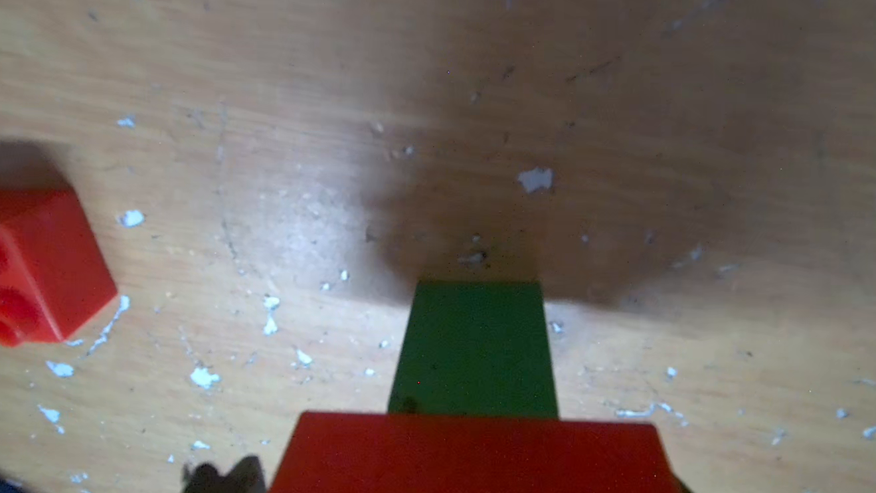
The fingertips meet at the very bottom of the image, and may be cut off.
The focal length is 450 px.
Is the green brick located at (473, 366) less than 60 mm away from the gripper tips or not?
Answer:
yep
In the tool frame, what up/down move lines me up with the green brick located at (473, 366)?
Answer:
up: 23 mm
